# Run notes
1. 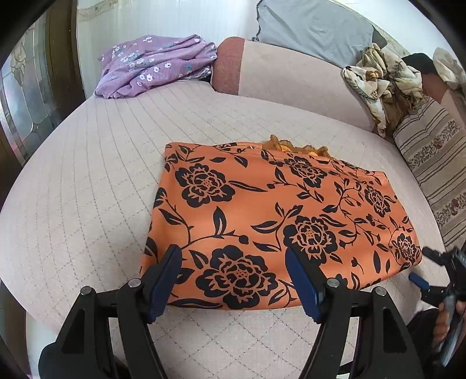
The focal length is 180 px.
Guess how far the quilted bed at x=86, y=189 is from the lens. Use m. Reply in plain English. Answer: 0.214 metres or so.
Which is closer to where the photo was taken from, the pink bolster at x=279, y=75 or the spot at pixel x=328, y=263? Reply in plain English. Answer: The spot at pixel x=328, y=263, it seems.
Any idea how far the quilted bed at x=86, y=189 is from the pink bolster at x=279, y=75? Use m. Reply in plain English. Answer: They're about 0.640 metres apart.
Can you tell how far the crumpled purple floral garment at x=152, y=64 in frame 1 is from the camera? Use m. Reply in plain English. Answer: The camera is 0.416 metres from the crumpled purple floral garment at x=152, y=64 in frame 1.
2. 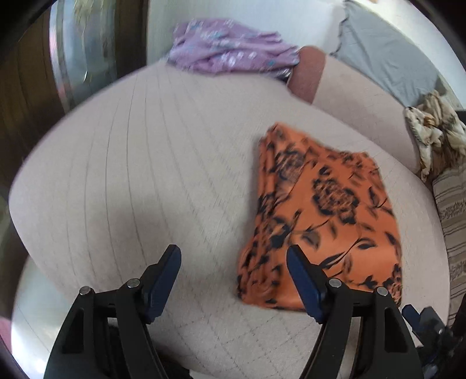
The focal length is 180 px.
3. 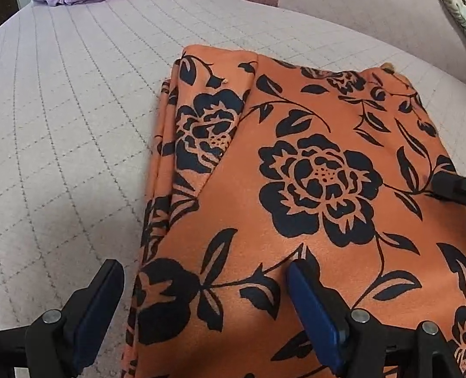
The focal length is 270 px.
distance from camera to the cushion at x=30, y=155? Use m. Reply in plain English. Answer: Around 0.200 metres.
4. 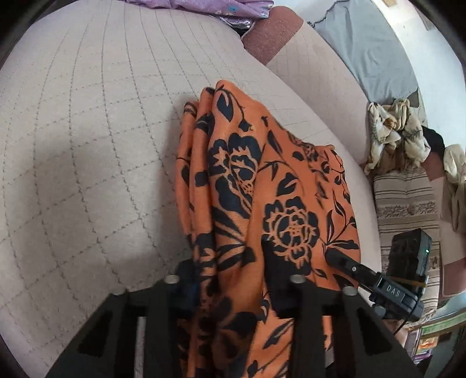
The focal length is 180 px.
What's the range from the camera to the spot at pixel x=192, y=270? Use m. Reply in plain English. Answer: The depth is 0.090 metres.
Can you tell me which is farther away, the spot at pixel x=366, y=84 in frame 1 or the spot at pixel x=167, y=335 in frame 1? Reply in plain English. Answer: the spot at pixel x=366, y=84 in frame 1
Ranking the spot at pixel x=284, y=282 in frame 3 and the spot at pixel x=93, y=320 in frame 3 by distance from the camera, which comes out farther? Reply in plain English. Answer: the spot at pixel x=284, y=282 in frame 3
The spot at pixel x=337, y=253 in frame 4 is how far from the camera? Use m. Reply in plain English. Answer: 0.185 metres from the camera.
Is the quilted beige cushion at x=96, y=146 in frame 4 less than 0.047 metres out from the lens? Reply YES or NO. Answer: NO
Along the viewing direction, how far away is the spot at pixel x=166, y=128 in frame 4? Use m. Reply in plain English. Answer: The depth is 0.159 metres.
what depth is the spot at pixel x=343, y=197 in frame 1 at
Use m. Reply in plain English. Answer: Close to 0.263 metres.
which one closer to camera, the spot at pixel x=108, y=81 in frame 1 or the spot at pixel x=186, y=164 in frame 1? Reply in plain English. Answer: The spot at pixel x=186, y=164 in frame 1, by the look of it.
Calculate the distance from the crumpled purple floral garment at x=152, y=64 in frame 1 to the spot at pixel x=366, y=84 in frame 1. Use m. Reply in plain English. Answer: Approximately 0.816 metres.
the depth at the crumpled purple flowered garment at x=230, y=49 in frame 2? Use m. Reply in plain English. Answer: Approximately 0.424 metres.
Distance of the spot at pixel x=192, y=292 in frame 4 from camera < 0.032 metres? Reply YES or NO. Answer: NO
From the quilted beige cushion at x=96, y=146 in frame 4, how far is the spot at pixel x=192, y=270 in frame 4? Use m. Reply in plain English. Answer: That's roughly 0.128 metres.
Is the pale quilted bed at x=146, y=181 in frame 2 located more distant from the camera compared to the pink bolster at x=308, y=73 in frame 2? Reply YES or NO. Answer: NO
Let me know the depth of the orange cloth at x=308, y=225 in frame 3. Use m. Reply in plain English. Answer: Somewhere near 0.125 metres.
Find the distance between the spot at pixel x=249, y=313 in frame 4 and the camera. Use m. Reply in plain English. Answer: About 0.078 metres.
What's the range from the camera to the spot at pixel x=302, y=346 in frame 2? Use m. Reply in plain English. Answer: Maybe 0.166 metres.
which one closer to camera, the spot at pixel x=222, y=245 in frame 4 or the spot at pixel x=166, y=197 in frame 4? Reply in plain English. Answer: The spot at pixel x=222, y=245 in frame 4, by the look of it.
